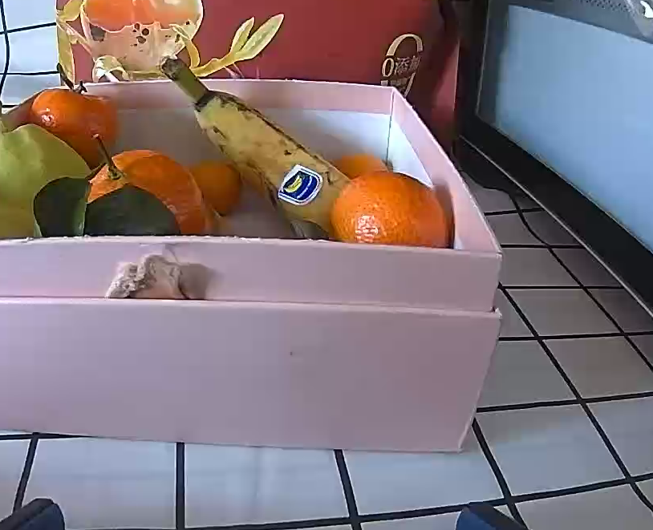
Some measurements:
the spot at pixel column 204, row 515 camera distance: 15 cm
closest to lens, the spotted banana near column 260, row 146 or the spot at pixel column 450, row 460: the spot at pixel column 450, row 460
3D distance between the spot at pixel column 286, row 458 and the spotted banana near column 260, row 146: 16 cm
